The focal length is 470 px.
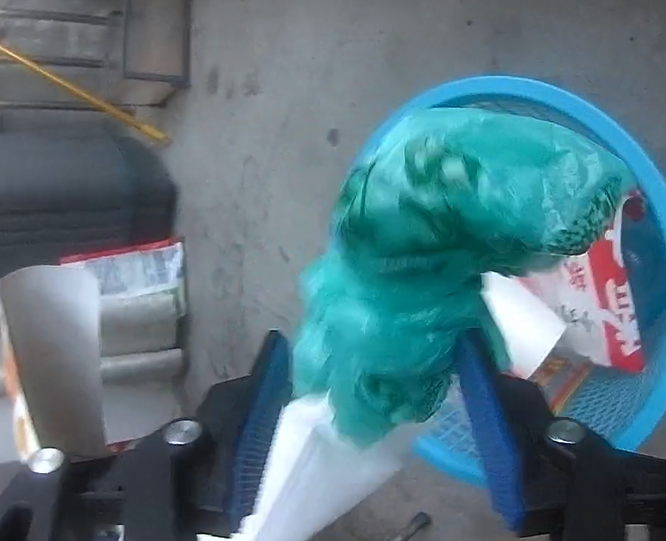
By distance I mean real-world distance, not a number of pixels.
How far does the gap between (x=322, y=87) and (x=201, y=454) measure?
68.5 cm

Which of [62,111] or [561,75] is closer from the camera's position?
[561,75]

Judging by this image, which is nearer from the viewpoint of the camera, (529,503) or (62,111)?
(529,503)

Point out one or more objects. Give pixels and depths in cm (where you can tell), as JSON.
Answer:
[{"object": "floral cloth", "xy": [39, 369]}, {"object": "dark suitcase", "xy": [24, 218], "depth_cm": 92.2}, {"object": "crumpled green plastic bag", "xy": [439, 248]}]

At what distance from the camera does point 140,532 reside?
0.058 meters

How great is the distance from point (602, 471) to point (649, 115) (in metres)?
0.414

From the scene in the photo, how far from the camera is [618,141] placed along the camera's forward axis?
0.682ft

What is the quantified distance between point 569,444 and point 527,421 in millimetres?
14

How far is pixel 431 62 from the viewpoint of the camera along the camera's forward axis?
535 millimetres

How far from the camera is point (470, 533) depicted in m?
0.530

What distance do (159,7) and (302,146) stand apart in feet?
2.326

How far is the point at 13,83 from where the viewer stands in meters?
1.145

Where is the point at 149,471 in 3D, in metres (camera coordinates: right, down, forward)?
(-0.032, 0.035, 0.071)

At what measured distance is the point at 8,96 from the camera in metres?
1.134

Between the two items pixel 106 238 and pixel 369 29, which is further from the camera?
pixel 106 238

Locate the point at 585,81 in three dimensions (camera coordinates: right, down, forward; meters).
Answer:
(0.250, -0.186, 0.386)

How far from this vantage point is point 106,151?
1032mm

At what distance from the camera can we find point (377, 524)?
66.2cm
